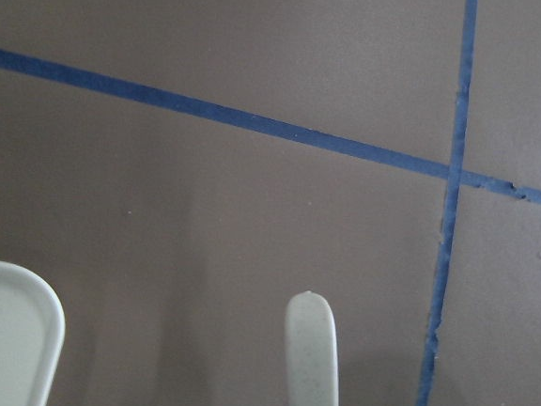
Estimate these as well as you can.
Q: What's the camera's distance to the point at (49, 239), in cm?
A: 22.7
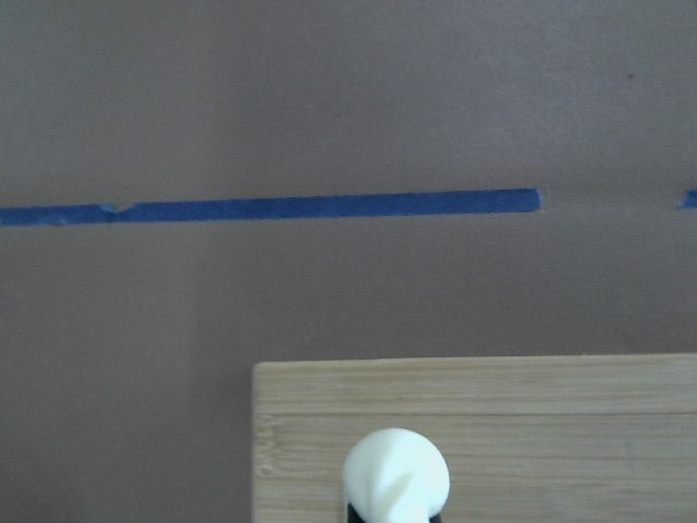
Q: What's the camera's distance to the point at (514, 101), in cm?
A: 21.7
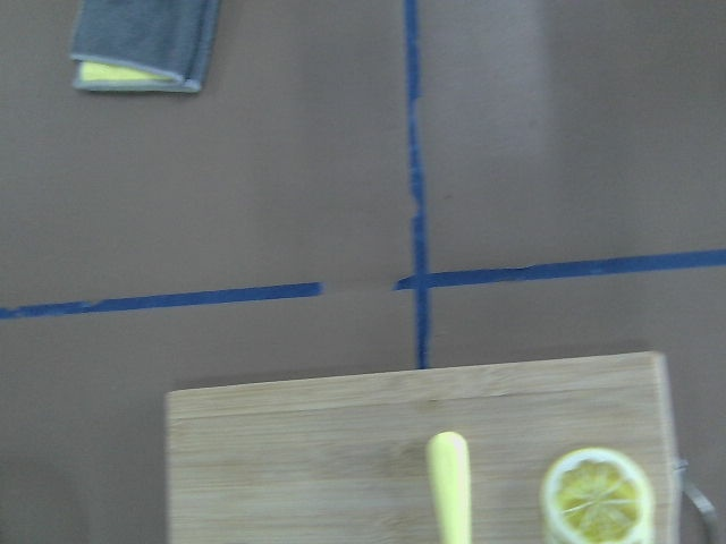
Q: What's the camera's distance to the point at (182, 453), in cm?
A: 37.0
